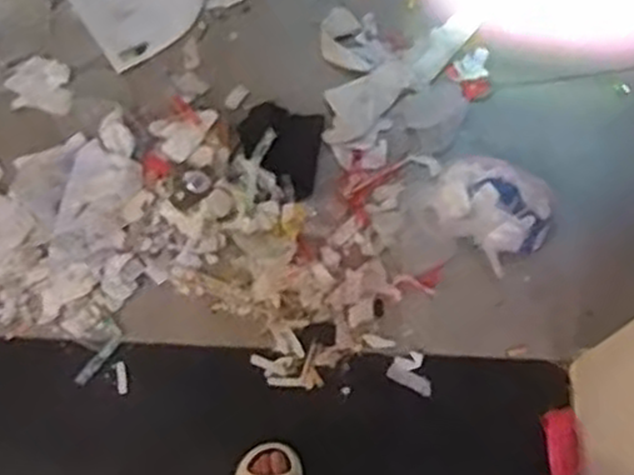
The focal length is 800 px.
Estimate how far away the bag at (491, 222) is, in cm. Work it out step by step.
Opposite edges: (444, 165), (540, 246)
Physical span: about 23.5 cm
Span in the image = sqrt((540 - 444)^2 + (246 - 165)^2) = 126 px
Depth = focal length * physical span / span in the image = 800 * 23.5 / 126 = 149.2 cm
